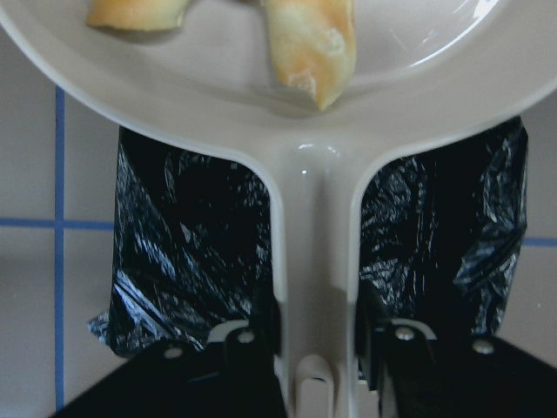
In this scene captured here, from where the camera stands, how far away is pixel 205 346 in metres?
0.109

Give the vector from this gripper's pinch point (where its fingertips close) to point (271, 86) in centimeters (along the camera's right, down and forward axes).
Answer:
(-1.8, -9.5, 3.0)

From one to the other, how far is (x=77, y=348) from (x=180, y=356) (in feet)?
1.336

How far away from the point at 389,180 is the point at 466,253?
0.092m

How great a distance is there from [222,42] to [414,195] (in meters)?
0.233

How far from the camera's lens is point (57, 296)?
1.444 feet

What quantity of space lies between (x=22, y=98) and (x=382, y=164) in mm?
446

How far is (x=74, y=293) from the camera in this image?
43.9 centimetres

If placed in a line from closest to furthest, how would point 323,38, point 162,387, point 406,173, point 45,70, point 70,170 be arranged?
point 162,387 < point 45,70 < point 323,38 < point 406,173 < point 70,170

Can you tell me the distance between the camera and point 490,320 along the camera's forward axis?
364 mm

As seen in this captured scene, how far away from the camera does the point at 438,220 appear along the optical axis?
0.355 m

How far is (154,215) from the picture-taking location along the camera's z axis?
0.355m

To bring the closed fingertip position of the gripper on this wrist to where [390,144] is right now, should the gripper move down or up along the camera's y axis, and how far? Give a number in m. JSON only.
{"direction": "up", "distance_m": 0.062}

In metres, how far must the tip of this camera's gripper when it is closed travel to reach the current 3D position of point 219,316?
0.219

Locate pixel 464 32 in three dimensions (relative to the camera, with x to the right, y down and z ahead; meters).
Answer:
(0.079, -0.078, 0.180)

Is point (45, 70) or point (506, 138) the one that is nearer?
point (45, 70)

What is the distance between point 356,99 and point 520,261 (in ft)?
1.163

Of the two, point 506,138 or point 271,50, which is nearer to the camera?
point 271,50

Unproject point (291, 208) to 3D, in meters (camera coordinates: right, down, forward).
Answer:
(0.002, 0.000, 0.154)

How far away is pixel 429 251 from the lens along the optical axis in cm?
35.5

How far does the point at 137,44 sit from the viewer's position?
177 mm

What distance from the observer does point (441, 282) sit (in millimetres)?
355

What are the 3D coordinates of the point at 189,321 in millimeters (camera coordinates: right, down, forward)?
(-84, 100, 357)

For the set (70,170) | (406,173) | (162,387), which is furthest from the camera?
(70,170)

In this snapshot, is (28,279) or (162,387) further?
(28,279)

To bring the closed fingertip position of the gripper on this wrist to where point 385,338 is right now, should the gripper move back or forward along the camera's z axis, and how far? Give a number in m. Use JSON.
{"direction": "back", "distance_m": 0.045}

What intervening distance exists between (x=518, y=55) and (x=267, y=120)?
4.08 inches
